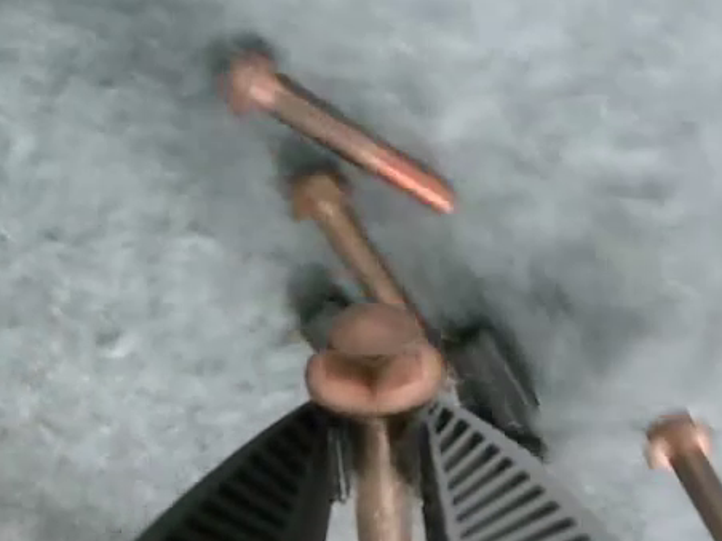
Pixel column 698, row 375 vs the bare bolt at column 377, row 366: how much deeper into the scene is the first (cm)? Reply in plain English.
Looks like 12.2 centimetres.

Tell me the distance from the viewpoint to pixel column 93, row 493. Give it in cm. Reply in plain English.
Estimated at 26.0 centimetres.

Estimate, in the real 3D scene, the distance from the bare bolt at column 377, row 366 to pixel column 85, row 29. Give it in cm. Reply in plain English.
Approximately 16.1 centimetres.

